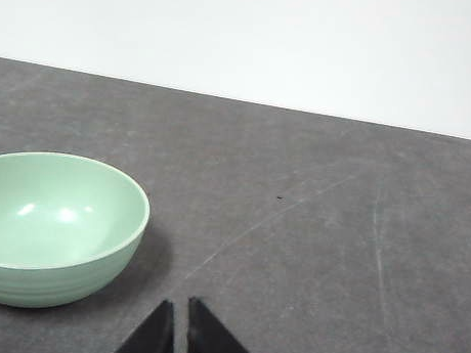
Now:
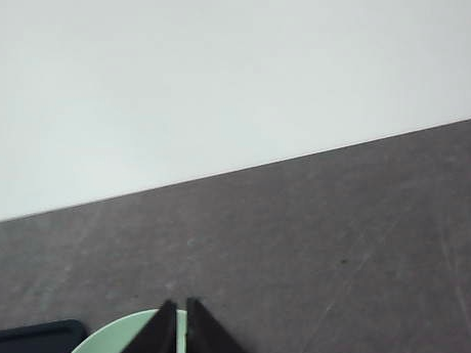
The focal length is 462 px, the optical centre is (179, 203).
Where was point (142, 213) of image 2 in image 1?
[89, 93]
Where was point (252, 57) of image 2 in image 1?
out of view
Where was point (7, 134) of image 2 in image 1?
out of view
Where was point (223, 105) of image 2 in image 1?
[213, 19]
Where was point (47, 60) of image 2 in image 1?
out of view
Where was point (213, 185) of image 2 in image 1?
[171, 96]
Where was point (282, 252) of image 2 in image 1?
[222, 171]
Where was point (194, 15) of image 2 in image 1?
out of view
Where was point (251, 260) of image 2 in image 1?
[189, 167]
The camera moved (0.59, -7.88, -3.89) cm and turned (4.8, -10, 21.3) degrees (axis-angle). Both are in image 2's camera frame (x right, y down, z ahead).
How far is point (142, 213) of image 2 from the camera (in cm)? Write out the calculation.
Match in image 1: (89, 93)
Lens distortion: small
With the camera's turn undone = (89, 93) rotated by (-4.8, 10, -21.3) degrees = (144, 159)
Shift in y = 159 - 213 = -54 px
Pixels from centre = 159 - 203 = -44 px
Depth = (focal length * move down - pixels from centre * move ahead) / shift = (462 * (-7.88) - (-44) * (-3.89)) / (-54) = (-3640.56 - 171.16) / (-54) = -3811.72 / (-54) = 70.6 cm
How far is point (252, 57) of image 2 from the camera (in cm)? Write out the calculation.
Match in image 1: out of view, so can't triangulate
Depth by eye ≈ 67.9 cm
